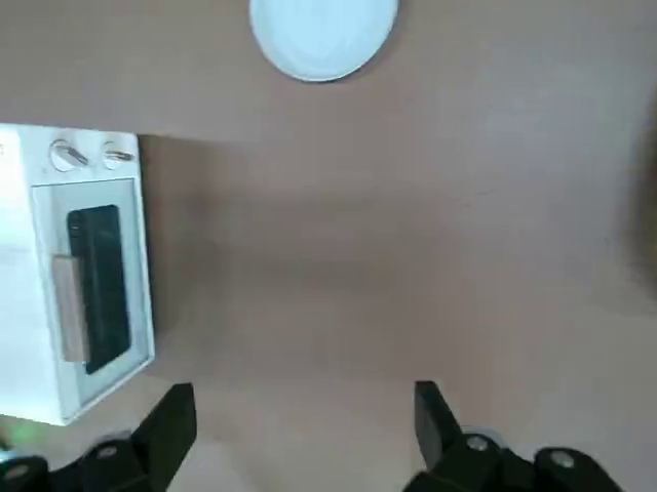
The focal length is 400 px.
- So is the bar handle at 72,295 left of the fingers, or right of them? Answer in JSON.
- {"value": "left"}
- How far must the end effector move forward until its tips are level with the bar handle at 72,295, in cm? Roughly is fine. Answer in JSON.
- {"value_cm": 30}
